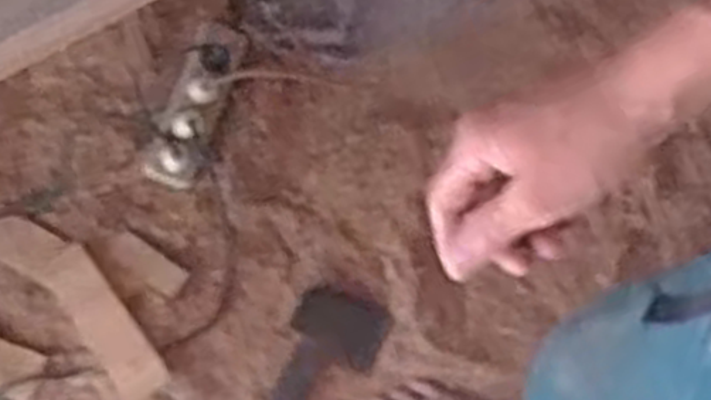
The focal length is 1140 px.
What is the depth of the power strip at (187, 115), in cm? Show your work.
Opposite edges: (221, 23), (164, 185)
True size ≈ 20.8 cm
Apparent size = √((221 - 164)² + (185 - 23)²) = 172 px
Depth = focal length × true size / apparent size = 1140 × 20.8 / 172 = 137.9 cm
